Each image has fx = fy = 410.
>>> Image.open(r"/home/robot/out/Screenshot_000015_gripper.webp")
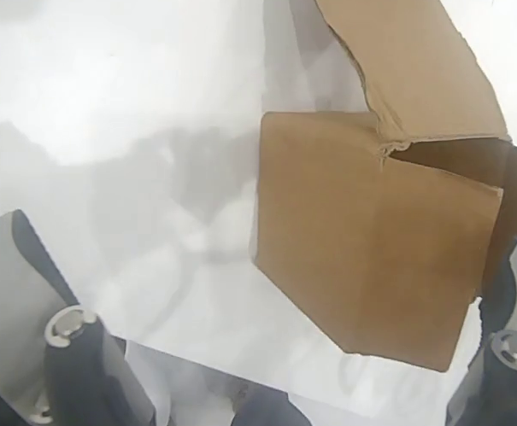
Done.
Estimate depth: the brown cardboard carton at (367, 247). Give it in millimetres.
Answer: It's about 145 millimeters away.
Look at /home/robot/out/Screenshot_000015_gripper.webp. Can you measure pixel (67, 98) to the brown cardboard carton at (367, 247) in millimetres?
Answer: The distance is about 125 millimeters.
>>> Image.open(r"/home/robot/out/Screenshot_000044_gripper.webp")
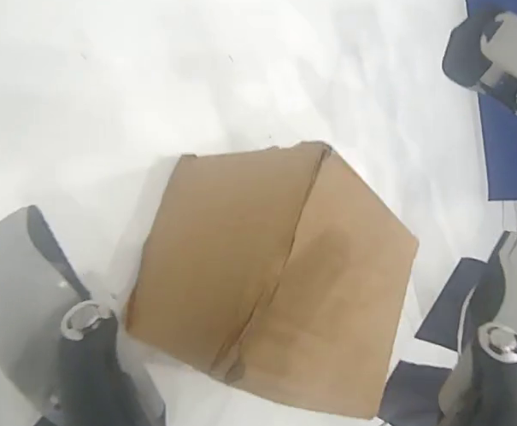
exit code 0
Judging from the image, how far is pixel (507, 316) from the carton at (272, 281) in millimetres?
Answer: It comes to 65 millimeters.
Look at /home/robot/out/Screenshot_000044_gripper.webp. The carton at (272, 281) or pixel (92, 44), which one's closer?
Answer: the carton at (272, 281)
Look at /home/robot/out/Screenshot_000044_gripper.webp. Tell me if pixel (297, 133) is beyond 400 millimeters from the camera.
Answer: no
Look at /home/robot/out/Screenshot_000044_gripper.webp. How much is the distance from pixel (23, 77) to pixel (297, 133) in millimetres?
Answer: About 153 millimeters.
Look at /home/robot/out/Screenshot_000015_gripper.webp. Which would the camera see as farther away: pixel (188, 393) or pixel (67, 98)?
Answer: Pixel (188, 393) is deeper.
